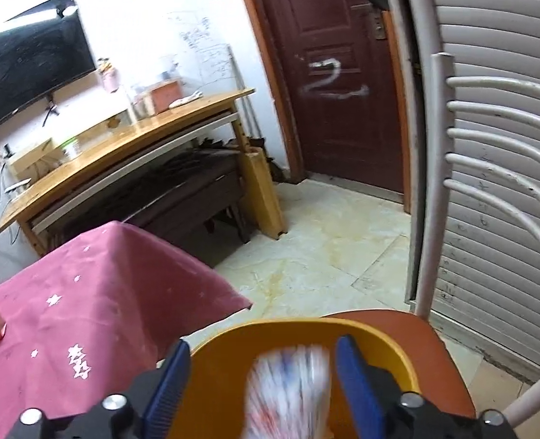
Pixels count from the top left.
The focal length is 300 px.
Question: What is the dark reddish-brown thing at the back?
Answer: A door.

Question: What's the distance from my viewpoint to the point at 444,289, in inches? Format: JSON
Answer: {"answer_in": 29.7}

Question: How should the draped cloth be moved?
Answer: Pinch an edge and lift gently.

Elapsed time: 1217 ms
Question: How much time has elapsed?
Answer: 1217 ms

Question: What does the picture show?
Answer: A tilted view of a room with a pink cloth, a yellow container in front of the gripper, a long wooden-topped table, a dark door and a pale tiled floor.

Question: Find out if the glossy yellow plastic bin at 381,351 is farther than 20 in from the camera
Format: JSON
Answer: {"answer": false}

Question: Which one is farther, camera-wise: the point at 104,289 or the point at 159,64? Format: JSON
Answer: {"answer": "point at 159,64"}

